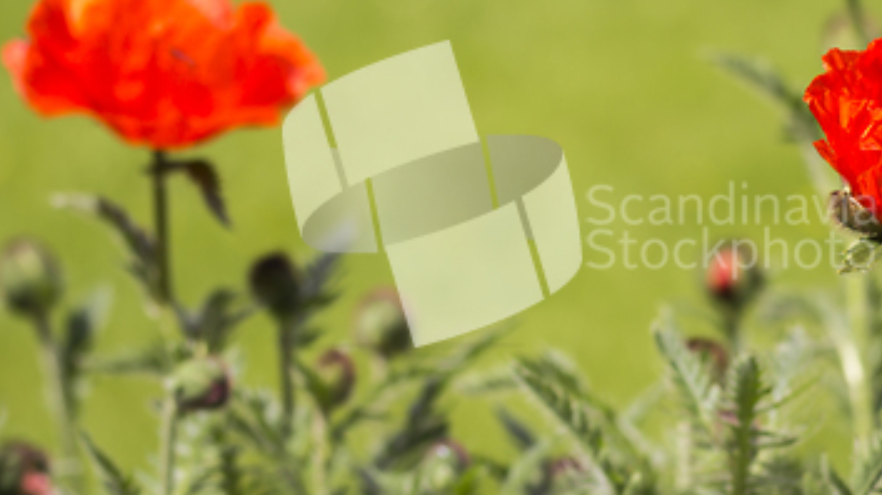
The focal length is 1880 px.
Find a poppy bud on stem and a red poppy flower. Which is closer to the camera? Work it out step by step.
Poppy bud on stem: pixel (36, 303), depth ≈ 82.5 cm
Red poppy flower: pixel (158, 56), depth ≈ 69.8 cm
Depths: 69.8 < 82.5
Answer: red poppy flower
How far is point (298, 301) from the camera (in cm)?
75.9
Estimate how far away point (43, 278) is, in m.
0.823
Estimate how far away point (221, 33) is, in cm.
71.3
